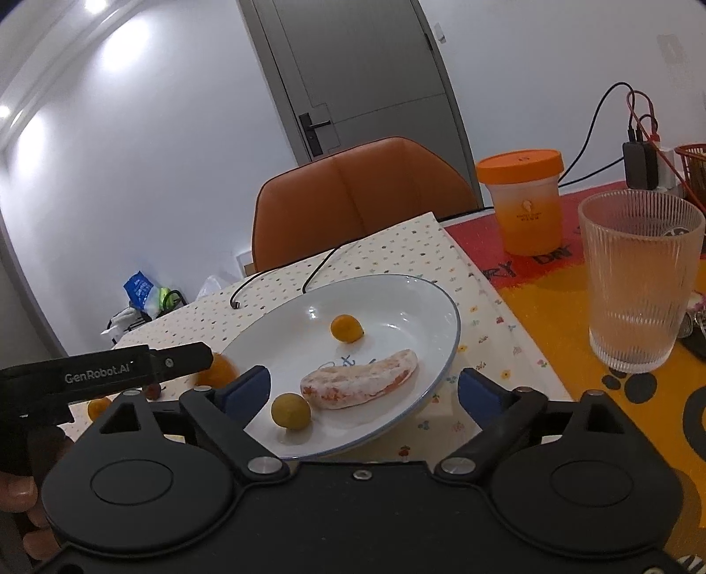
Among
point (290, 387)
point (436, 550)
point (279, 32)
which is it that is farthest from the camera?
point (279, 32)

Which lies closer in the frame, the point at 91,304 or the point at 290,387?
the point at 290,387

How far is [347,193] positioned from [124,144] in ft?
5.65

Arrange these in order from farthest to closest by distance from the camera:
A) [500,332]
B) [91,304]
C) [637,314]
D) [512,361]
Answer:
[91,304] → [500,332] → [512,361] → [637,314]

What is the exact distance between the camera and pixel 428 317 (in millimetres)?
252

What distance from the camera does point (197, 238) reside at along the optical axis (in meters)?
1.73

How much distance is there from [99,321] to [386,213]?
2.44 m

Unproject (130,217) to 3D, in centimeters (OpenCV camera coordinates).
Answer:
(-143.9, -46.6, 163.7)

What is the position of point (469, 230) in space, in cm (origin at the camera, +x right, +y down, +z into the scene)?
(15.5, -9.0, 45.7)

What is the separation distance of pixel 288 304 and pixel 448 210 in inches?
17.93

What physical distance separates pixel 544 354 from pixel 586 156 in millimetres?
812

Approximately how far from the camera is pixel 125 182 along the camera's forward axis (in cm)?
154.1

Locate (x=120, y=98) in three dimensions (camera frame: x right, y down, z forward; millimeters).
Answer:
(-1459, -1168, 1315)

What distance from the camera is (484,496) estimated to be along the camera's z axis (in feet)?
0.15

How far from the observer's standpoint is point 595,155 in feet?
2.15

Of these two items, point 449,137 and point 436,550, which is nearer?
point 436,550

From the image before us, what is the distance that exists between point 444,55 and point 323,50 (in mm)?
616

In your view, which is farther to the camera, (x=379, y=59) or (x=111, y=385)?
(x=379, y=59)

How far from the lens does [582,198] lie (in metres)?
0.42

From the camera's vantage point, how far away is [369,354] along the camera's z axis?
26.7 centimetres

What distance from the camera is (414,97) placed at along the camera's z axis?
1467 millimetres

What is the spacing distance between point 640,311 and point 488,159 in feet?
0.86

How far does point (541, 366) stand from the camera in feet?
0.62
